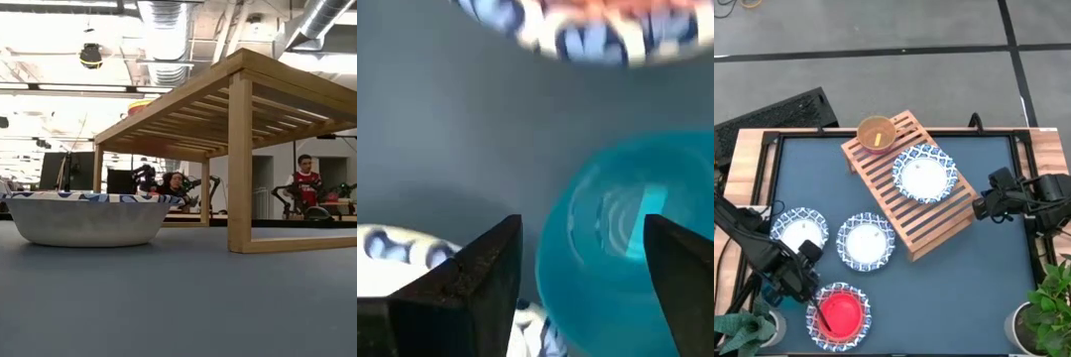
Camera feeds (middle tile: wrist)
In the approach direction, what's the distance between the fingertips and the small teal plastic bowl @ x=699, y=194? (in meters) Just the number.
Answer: 0.075
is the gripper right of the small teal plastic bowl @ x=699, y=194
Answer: No
